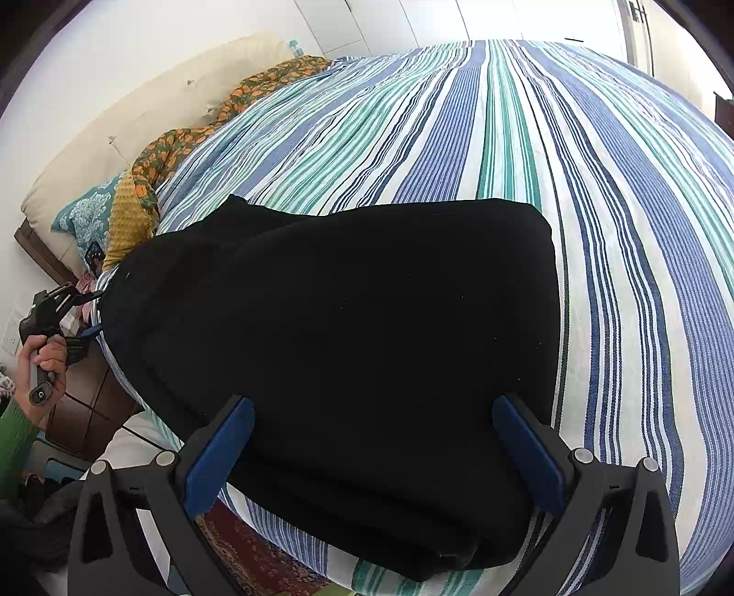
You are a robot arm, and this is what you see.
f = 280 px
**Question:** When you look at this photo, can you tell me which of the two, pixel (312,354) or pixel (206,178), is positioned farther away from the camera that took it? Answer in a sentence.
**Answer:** Pixel (206,178) is farther.

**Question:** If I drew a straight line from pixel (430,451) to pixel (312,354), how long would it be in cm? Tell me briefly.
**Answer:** Around 7.2 cm.

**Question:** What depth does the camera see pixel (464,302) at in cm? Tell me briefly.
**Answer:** Close to 12.4 cm.

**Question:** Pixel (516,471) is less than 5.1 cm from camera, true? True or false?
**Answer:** false

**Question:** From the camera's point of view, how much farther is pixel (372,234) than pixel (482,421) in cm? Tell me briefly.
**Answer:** Around 5.3 cm, I think.

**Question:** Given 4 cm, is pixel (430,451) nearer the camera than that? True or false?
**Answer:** false

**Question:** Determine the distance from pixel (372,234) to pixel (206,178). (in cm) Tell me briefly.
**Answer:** 65.2 cm

